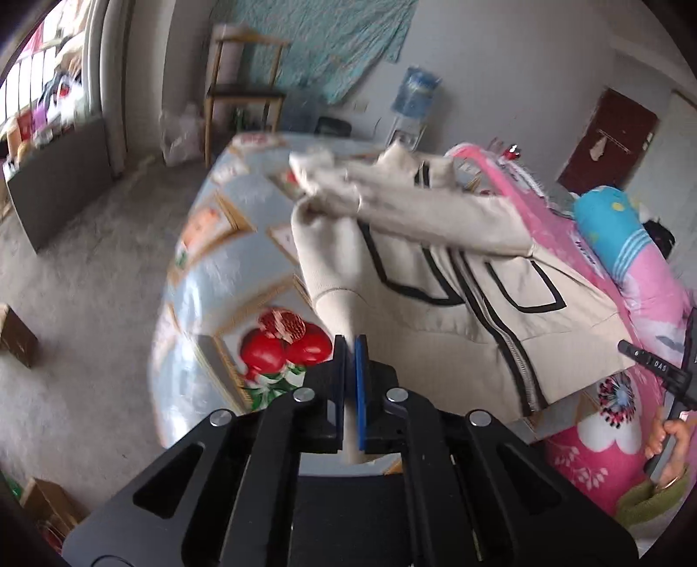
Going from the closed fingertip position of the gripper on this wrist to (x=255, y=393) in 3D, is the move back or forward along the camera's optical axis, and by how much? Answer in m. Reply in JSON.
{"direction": "forward", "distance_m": 0.055}

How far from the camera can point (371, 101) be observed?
1.690 metres

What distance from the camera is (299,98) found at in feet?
4.832

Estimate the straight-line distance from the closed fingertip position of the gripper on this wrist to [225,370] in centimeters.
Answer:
12.3

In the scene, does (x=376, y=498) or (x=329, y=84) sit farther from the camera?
(x=329, y=84)

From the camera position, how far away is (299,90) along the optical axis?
56.86 inches

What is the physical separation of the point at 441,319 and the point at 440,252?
0.127 meters

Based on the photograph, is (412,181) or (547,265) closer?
(547,265)

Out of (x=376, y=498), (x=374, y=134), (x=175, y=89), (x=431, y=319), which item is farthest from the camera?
(x=374, y=134)

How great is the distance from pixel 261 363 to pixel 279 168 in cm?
33.6

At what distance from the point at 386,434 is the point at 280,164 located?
453 millimetres

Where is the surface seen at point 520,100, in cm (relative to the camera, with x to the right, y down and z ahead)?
(154.0, -159.4, 164.3)

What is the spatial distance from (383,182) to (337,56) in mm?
1672

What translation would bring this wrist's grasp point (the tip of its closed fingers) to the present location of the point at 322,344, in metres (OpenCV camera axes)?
(-0.024, 0.024, 0.101)

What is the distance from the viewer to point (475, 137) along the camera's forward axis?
1.945 m

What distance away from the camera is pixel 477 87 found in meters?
1.582

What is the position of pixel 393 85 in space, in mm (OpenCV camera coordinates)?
(321, -1430, 1596)

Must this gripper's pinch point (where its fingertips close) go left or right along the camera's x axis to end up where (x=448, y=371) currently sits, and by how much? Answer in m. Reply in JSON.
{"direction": "right", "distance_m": 0.088}

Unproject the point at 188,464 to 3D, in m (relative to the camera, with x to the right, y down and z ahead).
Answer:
(-0.043, 0.050, 0.049)

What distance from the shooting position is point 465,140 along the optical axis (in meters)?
1.967

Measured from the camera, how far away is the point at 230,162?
0.408m

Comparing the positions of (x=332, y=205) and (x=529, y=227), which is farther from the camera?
(x=529, y=227)

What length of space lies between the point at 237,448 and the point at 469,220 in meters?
0.473

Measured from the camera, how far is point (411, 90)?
149.2 centimetres

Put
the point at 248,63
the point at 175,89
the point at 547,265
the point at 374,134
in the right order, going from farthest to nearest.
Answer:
the point at 374,134 → the point at 248,63 → the point at 175,89 → the point at 547,265

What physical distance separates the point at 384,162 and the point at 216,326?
1.481 ft

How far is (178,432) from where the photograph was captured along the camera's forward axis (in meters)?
0.156
